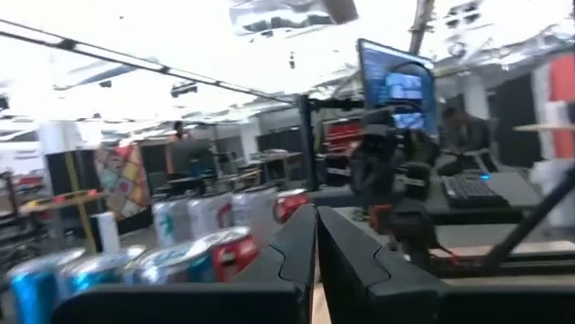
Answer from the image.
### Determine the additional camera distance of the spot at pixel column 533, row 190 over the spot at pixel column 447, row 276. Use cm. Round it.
approx. 35 cm

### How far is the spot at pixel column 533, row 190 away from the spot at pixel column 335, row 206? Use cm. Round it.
approx. 66 cm

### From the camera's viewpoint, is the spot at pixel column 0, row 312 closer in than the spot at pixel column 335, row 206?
no

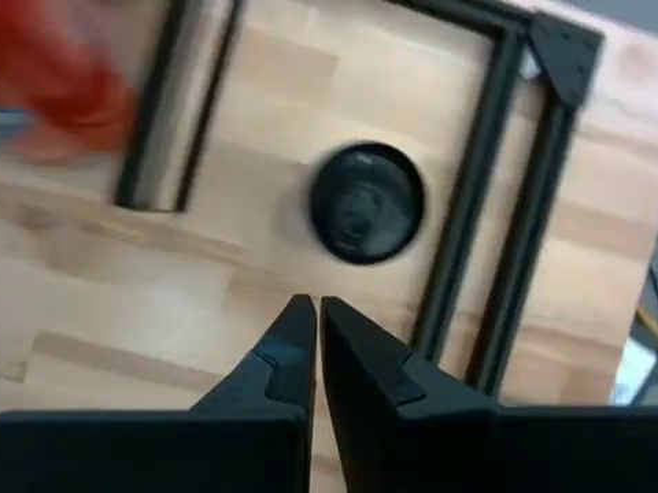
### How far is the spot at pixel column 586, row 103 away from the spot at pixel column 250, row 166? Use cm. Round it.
approx. 28 cm

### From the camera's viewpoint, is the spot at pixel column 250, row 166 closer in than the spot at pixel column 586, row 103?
yes

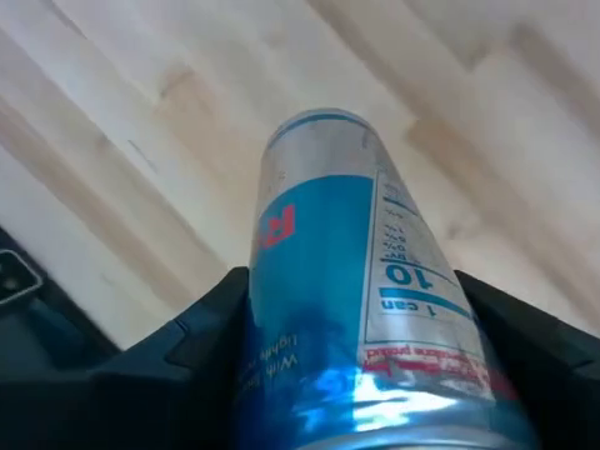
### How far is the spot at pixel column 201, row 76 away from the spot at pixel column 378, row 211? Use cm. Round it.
approx. 25 cm

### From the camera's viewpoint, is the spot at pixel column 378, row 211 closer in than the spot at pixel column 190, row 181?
yes

